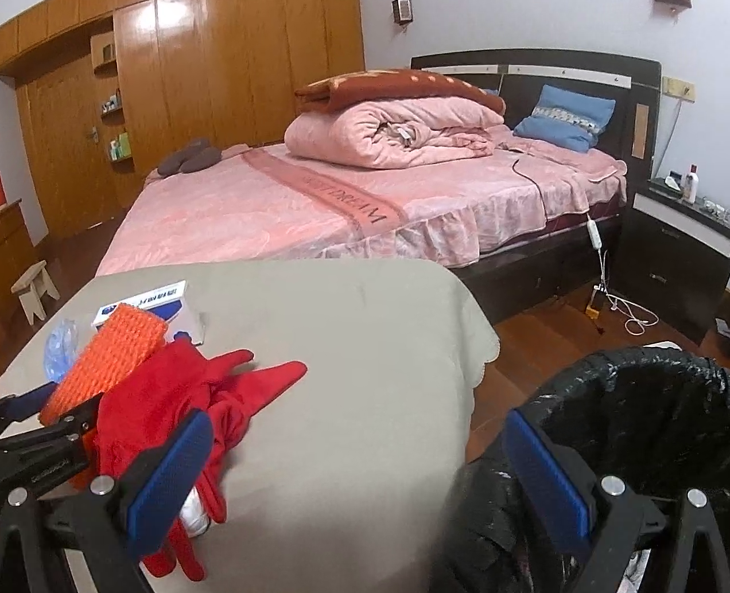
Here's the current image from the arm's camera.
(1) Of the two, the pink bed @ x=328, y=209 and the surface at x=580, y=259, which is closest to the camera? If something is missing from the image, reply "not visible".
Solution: The pink bed @ x=328, y=209.
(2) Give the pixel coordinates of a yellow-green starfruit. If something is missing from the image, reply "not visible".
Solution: not visible
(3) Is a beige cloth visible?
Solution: Yes.
